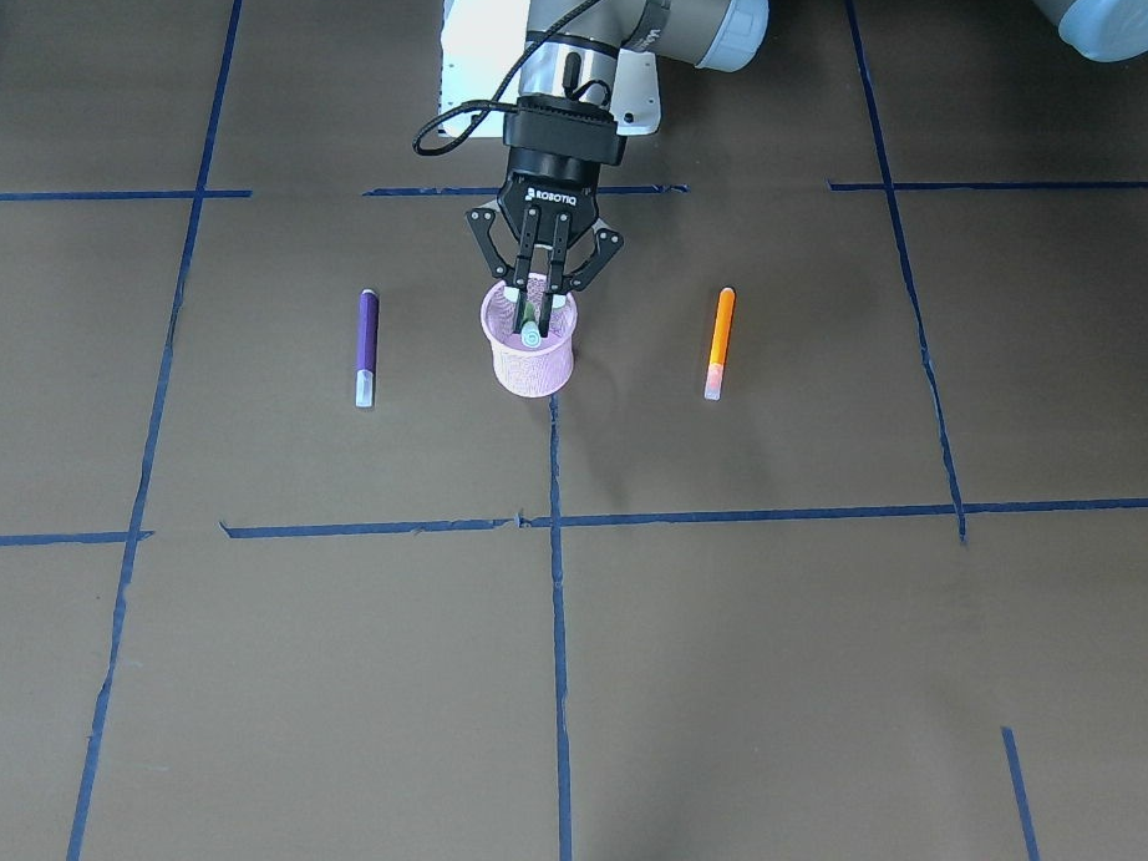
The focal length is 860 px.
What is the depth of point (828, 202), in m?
1.013
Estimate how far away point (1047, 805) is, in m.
0.750
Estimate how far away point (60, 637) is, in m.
0.774
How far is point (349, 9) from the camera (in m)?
1.096
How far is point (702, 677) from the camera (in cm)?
78.1
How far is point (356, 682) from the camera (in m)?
0.764
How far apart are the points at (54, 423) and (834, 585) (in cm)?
78.0
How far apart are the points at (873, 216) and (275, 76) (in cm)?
74.1
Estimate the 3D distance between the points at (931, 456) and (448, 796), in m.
0.567
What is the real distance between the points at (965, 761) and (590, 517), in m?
0.398
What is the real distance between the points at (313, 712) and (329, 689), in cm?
2.2
